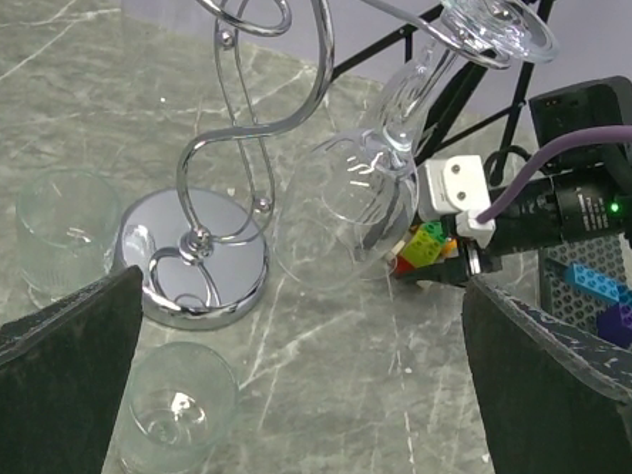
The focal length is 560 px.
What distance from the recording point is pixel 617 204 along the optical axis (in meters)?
0.386

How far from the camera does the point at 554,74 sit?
82.9 centimetres

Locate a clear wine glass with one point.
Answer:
(355, 192)

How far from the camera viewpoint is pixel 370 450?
489 mm

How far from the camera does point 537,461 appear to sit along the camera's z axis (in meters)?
0.097

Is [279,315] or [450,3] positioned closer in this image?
[450,3]

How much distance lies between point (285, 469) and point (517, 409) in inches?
15.12

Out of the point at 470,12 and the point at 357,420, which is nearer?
the point at 470,12

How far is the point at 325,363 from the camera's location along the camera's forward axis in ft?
1.708

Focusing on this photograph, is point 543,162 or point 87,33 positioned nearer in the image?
point 543,162

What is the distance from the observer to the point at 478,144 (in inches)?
32.34

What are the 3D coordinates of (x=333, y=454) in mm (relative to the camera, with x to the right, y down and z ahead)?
(15, 183, 474)

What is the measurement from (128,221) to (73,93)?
18.4cm

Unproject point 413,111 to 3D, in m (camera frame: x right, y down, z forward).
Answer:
(0.052, -0.067, 0.295)

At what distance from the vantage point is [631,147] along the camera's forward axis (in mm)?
386

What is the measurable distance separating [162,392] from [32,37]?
0.430 meters

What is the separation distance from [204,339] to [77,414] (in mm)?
384

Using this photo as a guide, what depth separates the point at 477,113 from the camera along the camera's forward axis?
0.872 meters
